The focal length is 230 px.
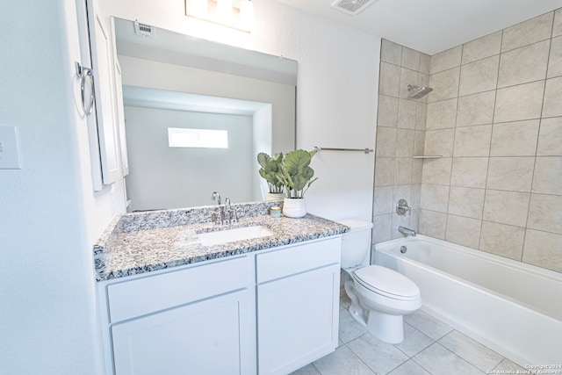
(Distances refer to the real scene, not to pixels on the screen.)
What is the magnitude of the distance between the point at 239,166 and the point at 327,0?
1.25m

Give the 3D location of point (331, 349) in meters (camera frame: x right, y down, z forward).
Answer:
(0.30, 0.96, 1.37)

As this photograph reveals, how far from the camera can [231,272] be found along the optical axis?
99 cm

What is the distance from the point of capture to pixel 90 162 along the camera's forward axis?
767mm

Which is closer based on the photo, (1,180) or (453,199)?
(1,180)

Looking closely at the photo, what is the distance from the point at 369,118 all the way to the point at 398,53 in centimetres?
70

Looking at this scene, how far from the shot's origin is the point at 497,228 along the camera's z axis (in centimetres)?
199

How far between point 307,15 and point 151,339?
211 centimetres

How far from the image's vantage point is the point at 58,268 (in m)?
0.67

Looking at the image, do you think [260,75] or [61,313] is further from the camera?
[260,75]

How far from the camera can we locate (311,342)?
128cm

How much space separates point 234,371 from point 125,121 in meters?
1.35

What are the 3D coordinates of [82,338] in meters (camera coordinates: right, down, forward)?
(-0.61, 0.47, 0.71)

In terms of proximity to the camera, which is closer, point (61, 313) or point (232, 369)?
point (61, 313)

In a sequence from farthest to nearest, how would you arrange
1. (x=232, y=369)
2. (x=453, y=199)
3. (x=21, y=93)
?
(x=453, y=199) → (x=232, y=369) → (x=21, y=93)

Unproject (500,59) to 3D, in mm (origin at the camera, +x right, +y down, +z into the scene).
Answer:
(1819, -1060, 1904)

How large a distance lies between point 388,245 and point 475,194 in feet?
2.95

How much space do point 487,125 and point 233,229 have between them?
2.32 metres

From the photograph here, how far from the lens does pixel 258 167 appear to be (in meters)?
1.59

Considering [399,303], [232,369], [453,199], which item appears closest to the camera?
[232,369]

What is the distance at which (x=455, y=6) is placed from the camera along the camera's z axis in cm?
159

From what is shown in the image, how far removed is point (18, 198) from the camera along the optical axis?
0.62 metres

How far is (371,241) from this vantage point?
7.24ft
